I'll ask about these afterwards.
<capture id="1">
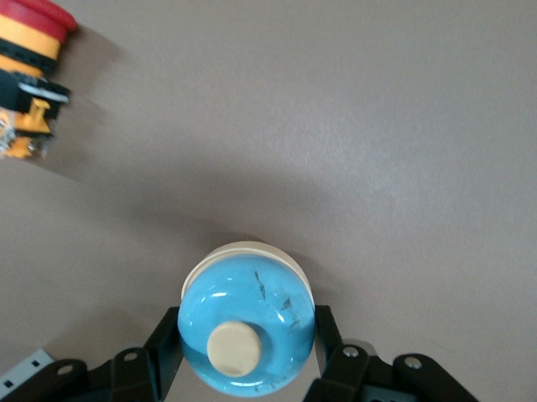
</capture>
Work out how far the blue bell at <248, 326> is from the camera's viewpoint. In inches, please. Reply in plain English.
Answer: Roughly 4.7 in from the viewpoint.
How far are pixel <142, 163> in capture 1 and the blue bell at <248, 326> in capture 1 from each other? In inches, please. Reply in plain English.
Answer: Estimated: 4.2 in.
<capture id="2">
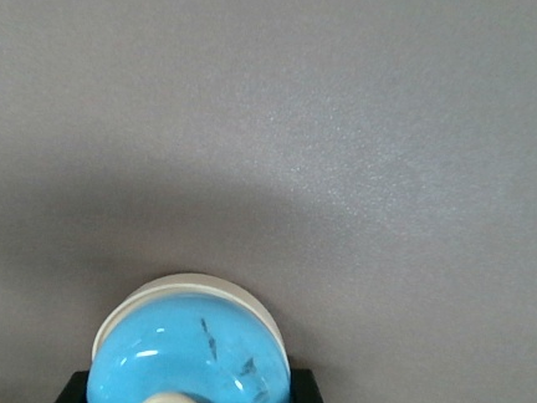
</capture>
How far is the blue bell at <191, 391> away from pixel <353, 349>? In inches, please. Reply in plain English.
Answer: The distance is about 2.5 in.
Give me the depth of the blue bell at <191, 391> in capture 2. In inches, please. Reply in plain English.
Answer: Its depth is about 4.7 in.
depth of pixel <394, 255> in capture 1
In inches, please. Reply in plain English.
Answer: It's 6.9 in away.
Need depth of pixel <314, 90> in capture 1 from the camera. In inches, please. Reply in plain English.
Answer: Its depth is about 6.7 in.
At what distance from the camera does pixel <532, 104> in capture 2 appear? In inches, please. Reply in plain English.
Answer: Approximately 6.5 in.
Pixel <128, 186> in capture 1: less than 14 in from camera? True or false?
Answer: True
